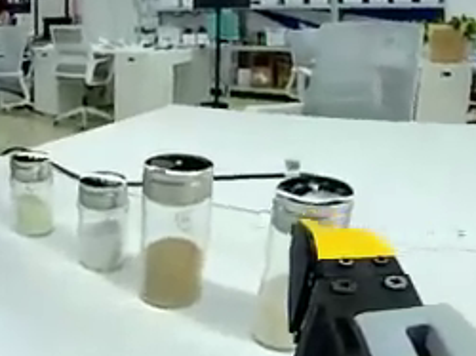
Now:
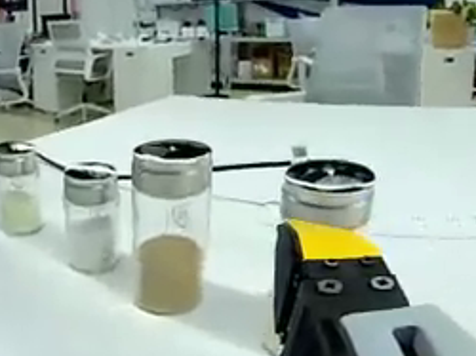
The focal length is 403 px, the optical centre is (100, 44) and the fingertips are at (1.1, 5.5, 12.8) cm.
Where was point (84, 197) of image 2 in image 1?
[97, 202]
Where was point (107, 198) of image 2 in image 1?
[117, 204]
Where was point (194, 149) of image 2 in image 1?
[198, 163]
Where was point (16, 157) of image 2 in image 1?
[32, 165]
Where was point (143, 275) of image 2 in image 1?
[148, 273]
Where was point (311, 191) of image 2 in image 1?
[297, 203]
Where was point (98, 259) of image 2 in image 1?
[107, 259]
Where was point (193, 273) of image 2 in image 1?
[193, 272]
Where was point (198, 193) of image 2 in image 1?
[200, 201]
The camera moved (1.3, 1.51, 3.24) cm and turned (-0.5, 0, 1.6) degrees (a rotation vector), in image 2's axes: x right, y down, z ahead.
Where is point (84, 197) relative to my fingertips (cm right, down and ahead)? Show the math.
Same point in image 1: (97, 202)
Lens distortion: small
Corrected for the turn = (97, 202) rotated by (0.5, 0, -1.6) degrees = (101, 198)
Parallax in x = 101 − 84 = 17 px
Pixels from centre = 101 − 100 = 1 px
Depth = (focal length × move right − pixels from centre × move ahead) ÷ parallax = (403 × 1.3 − 1 × 3.24) ÷ 17 = (523.9 − 3.24) ÷ 17 = 520.66 ÷ 17 = 30.6 cm
Right of the camera ≈ -1.3 cm
Down from the camera ≈ 12.3 cm
From the fingertips = (right, down, depth) − fingertips = (-1.3, 12.3, 30.6) − (1.1, 5.5, 12.8) = (-2.4, 6.8, 17.8) cm
Between the fingers? no
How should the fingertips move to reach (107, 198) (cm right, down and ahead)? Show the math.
Same point in image 1: (117, 204)
Lens distortion: too large to triangulate
Estimated depth ≈ 30.1 cm
Right of the camera ≈ 0.5 cm
Down from the camera ≈ 12.2 cm
From the fingertips = (right, down, depth) − fingertips = (0.5, 12.2, 30.1) − (1.1, 5.5, 12.8) = (-0.6, 6.7, 17.3) cm
Between the fingers? no
